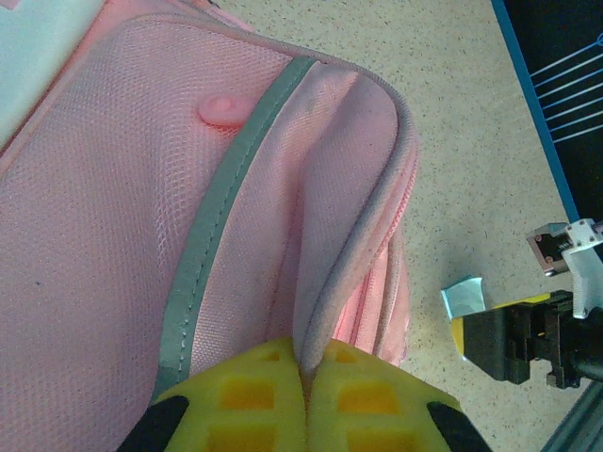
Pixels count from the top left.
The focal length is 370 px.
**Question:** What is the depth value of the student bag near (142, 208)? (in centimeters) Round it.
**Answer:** about 13 cm

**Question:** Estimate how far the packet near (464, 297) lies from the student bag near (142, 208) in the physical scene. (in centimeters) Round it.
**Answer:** about 36 cm

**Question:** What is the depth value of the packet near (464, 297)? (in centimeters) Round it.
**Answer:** about 39 cm

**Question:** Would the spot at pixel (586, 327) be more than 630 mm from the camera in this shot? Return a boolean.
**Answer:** false

